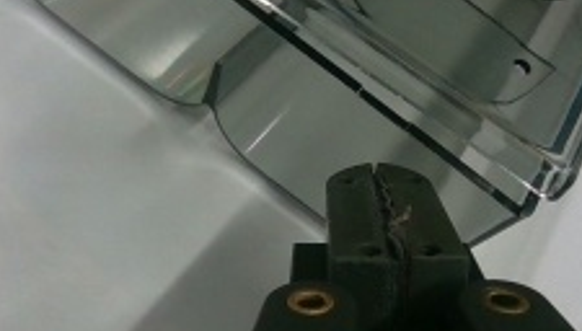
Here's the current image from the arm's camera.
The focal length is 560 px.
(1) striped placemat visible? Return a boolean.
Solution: False
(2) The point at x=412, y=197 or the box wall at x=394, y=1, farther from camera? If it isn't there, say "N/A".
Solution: The box wall at x=394, y=1
